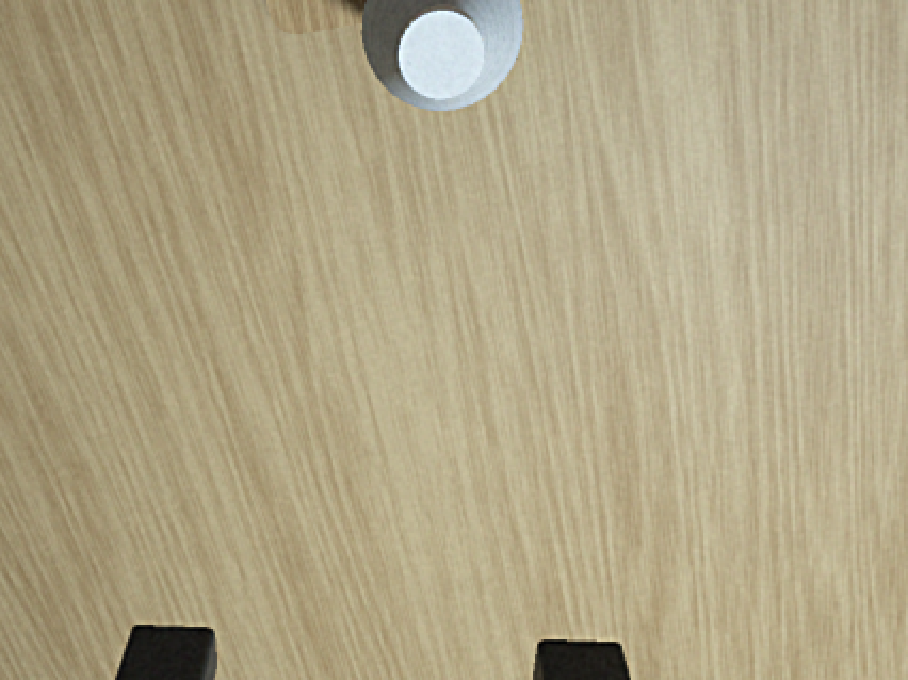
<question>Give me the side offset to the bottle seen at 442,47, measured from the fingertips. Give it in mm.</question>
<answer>right: 17 millimeters</answer>
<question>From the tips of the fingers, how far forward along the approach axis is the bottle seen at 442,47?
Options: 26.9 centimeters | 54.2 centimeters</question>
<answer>26.9 centimeters</answer>
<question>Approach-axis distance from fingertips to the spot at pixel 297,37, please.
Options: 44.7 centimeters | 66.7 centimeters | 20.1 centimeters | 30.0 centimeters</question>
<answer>44.7 centimeters</answer>
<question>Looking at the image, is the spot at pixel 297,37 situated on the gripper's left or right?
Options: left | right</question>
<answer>left</answer>
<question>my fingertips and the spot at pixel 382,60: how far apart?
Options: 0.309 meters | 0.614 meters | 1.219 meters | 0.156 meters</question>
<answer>0.309 meters</answer>
